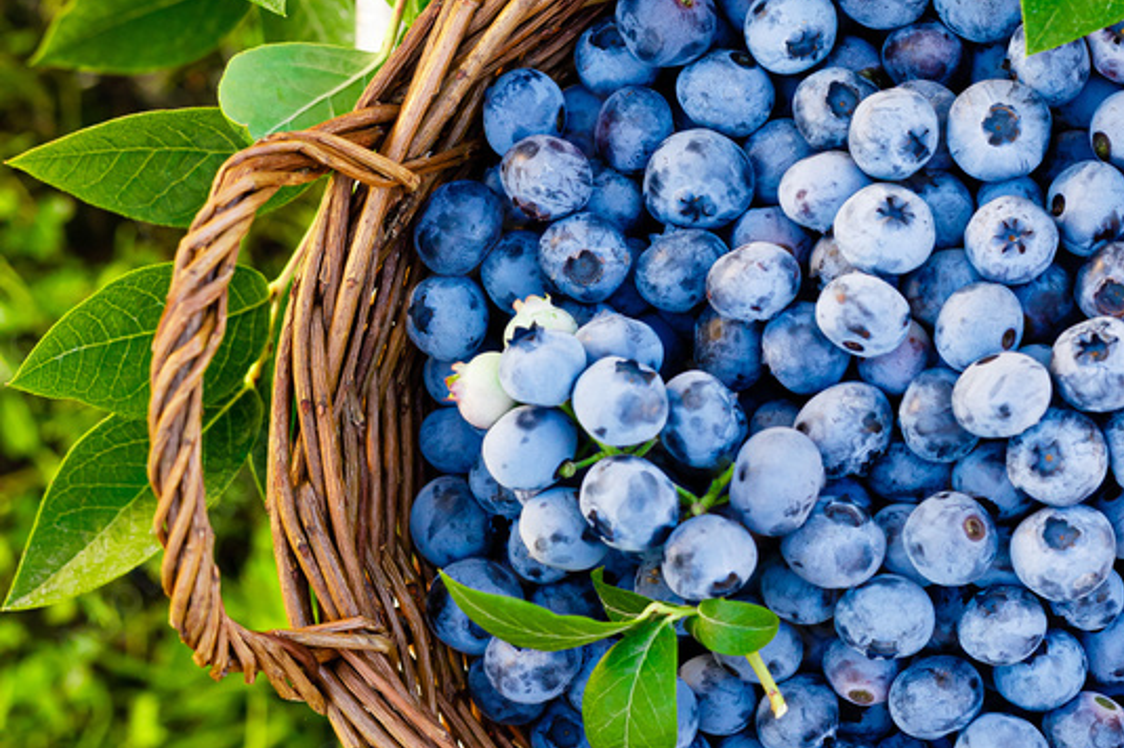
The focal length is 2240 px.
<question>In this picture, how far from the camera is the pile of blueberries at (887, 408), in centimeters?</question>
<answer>38.7cm</answer>
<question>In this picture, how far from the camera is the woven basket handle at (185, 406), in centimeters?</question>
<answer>36.0cm</answer>
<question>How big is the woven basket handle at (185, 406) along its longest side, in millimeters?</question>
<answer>86mm</answer>
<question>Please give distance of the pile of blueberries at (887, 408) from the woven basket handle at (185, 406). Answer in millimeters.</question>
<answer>118mm</answer>
